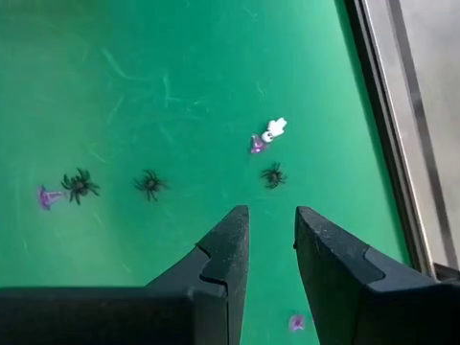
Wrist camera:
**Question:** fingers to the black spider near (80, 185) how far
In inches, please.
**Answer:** The black spider near (80, 185) lies roughly 10.4 inches from the fingertips.

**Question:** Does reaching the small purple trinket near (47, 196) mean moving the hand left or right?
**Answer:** With respect to the fingers, the small purple trinket near (47, 196) is located on the left.

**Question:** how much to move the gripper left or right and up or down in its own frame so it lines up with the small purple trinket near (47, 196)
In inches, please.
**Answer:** To line the gripper up with the small purple trinket near (47, 196) in its own frame, it should move 8.0 inches to the left and 2.8 inches down.

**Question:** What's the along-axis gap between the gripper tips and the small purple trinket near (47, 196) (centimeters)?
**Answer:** The approach-axis offset between the TCP and the small purple trinket near (47, 196) is 17.2 centimeters.

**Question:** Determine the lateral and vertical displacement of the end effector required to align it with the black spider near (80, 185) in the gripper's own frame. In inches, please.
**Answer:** The alignment correction needed for the black spider near (80, 185) in the tool frame is 7.0 inches to the left and 2.6 inches down.

